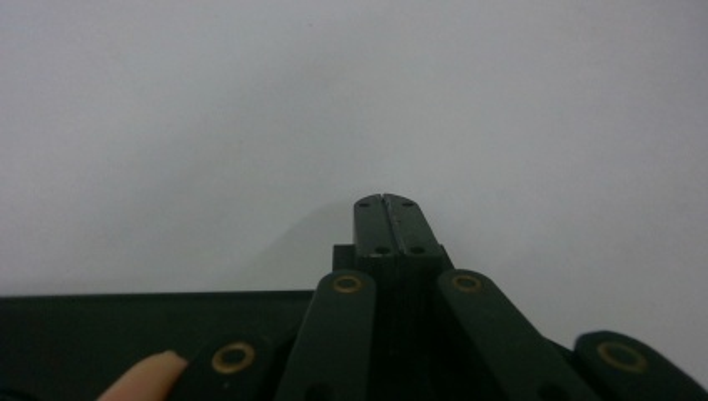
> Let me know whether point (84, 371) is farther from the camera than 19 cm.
no
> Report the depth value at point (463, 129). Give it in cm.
13.1 cm
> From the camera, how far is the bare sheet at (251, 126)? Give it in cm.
13.0 cm
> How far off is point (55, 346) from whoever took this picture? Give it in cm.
8.6 cm
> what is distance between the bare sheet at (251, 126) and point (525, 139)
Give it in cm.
9.9 cm
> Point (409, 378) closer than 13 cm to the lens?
yes
